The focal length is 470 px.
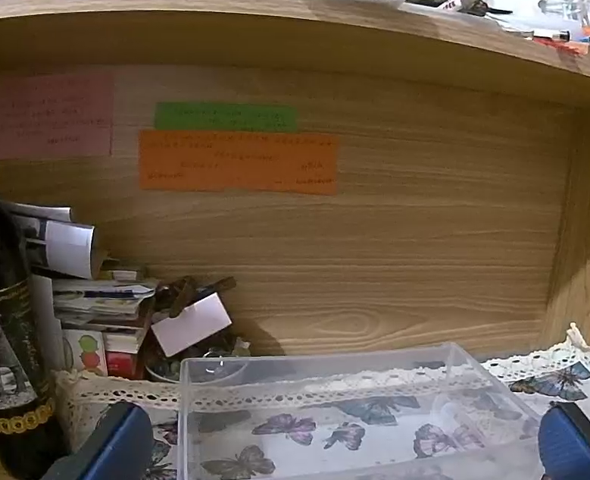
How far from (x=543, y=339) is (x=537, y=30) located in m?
0.440

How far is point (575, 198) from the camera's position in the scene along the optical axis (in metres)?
0.524

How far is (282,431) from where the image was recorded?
397mm

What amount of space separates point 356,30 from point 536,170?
0.381 m

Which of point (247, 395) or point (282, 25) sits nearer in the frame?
point (282, 25)

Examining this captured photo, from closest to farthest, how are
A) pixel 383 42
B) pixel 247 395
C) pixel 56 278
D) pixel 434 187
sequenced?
pixel 383 42 → pixel 56 278 → pixel 247 395 → pixel 434 187

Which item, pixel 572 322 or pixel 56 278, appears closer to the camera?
pixel 56 278

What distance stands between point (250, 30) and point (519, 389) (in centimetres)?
45.9

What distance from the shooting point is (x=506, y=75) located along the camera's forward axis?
1.173 ft

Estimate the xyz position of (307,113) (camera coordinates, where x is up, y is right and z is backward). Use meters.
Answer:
(0.132, 0.011, -0.474)

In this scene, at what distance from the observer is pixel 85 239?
0.346m

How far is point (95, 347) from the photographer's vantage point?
372 millimetres

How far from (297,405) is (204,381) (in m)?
0.100

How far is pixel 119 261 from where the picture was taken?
0.465 metres

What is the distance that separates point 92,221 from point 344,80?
30.2 cm

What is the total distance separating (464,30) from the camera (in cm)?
26.5

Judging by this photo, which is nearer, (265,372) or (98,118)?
(265,372)

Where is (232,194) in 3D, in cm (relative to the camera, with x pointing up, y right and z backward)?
(4.7, -6.5, -48.1)

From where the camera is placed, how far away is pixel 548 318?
56.7cm

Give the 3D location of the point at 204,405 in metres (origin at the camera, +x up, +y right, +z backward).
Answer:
(-0.149, -0.085, -0.402)

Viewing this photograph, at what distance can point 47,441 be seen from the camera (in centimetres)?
31.2

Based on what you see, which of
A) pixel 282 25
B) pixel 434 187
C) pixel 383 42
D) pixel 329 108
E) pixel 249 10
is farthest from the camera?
pixel 434 187

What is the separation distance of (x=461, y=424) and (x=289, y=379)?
17.0 cm
